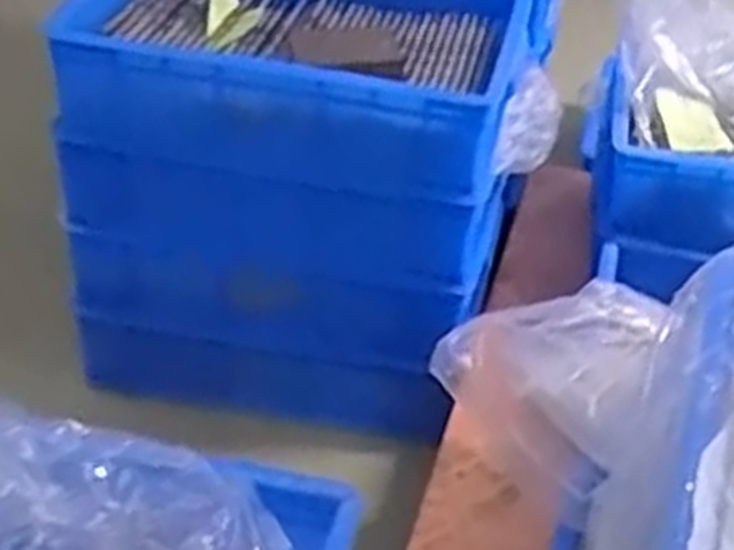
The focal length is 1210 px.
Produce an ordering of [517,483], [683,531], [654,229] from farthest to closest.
[654,229] → [517,483] → [683,531]

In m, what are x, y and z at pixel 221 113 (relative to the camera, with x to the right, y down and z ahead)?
(-0.125, -0.141, 1.074)

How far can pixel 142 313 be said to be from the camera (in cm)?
126.7

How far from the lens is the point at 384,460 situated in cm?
127.0

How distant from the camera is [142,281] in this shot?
1238mm

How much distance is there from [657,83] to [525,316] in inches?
14.04

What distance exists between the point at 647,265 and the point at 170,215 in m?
0.470

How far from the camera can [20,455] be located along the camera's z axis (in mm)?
786

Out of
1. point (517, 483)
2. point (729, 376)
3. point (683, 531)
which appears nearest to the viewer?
point (683, 531)

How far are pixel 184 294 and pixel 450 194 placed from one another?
0.306 meters

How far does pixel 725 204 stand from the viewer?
1.149m

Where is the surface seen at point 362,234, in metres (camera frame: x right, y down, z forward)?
(-0.004, -0.037, 1.125)

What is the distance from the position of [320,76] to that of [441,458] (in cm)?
35.7

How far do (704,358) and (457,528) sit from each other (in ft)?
1.085

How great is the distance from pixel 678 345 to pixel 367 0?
0.546 metres

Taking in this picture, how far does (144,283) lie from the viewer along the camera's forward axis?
1.236 m

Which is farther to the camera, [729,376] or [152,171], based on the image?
[152,171]

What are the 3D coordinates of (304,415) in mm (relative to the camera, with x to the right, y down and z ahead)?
(-63, 144, 1275)

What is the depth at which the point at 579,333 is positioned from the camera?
0.981m

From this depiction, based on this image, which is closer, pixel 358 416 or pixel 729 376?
pixel 729 376

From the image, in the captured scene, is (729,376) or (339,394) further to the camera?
(339,394)

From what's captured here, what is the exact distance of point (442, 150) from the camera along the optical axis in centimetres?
105.8

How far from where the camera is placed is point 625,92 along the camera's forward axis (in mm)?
1220
